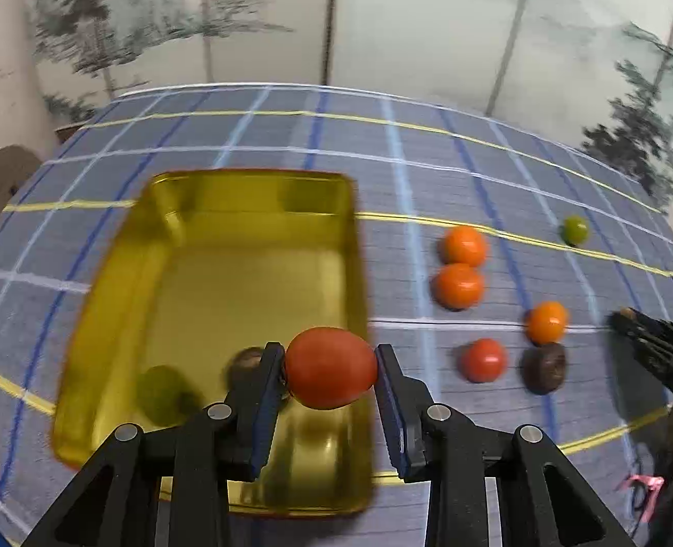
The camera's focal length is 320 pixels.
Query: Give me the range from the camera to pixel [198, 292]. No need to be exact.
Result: 22 cm
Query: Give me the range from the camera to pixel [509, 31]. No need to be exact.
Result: 57 cm
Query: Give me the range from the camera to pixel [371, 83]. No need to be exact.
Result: 77 cm
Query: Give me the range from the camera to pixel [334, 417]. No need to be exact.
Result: 18 cm
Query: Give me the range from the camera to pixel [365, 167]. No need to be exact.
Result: 34 cm
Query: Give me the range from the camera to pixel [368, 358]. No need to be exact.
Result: 10 cm
